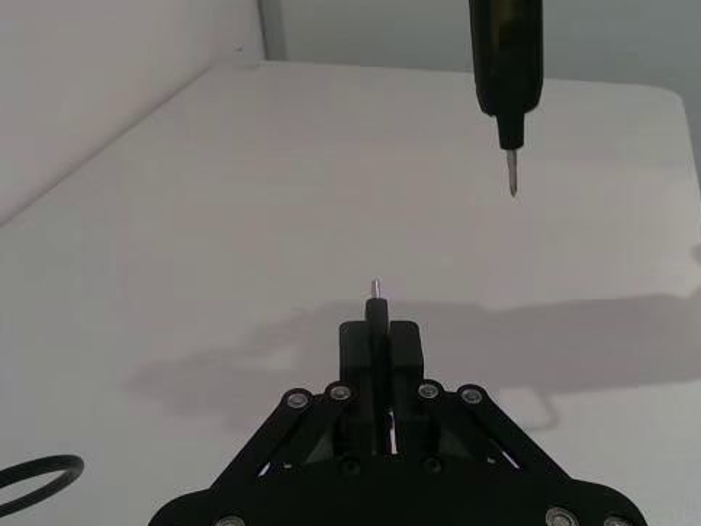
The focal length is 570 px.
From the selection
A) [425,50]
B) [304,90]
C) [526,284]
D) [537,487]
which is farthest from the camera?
[425,50]

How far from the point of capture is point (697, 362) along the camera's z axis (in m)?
0.29

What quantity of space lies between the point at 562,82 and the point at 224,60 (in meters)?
0.42

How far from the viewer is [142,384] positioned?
1.012ft

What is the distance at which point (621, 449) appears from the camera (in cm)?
25.7

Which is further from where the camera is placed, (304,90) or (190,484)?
(304,90)

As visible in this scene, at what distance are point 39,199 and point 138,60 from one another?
19.0 centimetres

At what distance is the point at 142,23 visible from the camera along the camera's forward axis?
1.921ft

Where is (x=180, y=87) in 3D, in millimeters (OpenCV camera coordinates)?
(-192, -198, 652)

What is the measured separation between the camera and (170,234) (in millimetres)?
417

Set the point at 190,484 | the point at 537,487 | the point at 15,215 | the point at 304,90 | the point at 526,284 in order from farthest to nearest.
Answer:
the point at 304,90 > the point at 15,215 > the point at 526,284 > the point at 190,484 > the point at 537,487

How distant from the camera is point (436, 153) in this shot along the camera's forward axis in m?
0.48

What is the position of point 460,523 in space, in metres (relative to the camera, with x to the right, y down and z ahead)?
(0.019, 0.045, 0.097)

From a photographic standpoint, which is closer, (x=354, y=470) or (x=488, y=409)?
(x=354, y=470)

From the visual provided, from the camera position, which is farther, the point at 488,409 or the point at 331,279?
the point at 331,279

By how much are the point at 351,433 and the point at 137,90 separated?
0.55 meters

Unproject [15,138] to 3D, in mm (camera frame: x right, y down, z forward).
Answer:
(-270, -100, 463)

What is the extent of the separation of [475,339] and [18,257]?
1.058 feet

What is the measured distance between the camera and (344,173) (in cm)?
46.6

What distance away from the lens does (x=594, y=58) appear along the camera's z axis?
27.33 inches

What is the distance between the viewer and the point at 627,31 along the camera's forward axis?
666 mm

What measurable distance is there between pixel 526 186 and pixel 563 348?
6.40 inches

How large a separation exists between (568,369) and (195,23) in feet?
1.91
